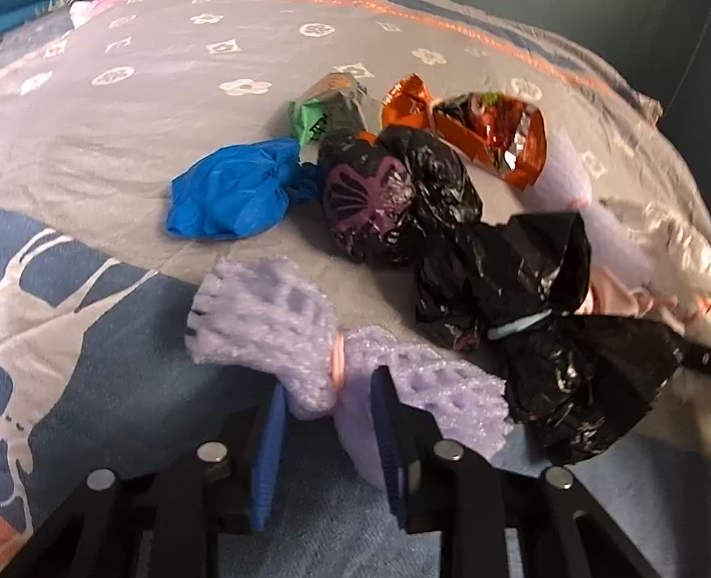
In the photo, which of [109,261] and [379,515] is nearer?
[379,515]

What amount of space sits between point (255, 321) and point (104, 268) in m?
0.09

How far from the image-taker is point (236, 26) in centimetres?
38.7

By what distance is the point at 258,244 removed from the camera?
7.20 inches

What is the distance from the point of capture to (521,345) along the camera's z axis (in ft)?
0.47

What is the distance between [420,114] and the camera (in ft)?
0.81

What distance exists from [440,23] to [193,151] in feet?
1.81

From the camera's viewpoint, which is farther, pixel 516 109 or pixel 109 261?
pixel 516 109

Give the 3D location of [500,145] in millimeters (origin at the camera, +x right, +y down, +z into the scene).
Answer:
(97, -94, 220)

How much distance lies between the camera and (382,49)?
39.6cm

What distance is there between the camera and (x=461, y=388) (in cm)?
12.2

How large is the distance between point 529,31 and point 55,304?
0.94 meters

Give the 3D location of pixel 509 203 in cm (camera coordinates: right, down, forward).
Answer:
(11.5, -6.3, 25.4)

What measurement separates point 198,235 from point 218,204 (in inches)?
0.73

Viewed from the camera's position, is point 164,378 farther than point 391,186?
No

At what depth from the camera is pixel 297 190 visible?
197 millimetres

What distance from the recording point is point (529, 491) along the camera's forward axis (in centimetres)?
7.0

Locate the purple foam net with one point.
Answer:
(302, 326)
